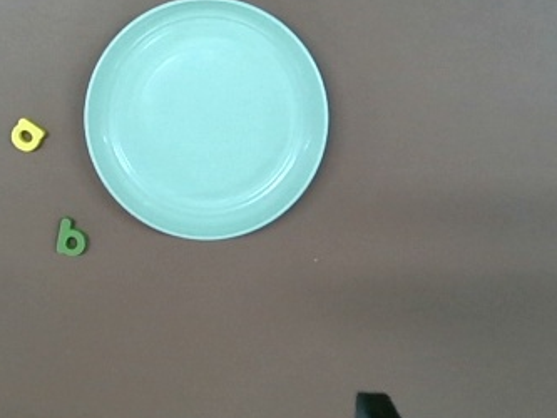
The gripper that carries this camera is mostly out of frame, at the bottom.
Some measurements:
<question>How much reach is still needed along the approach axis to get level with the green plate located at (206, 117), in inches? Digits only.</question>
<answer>15.4</answer>
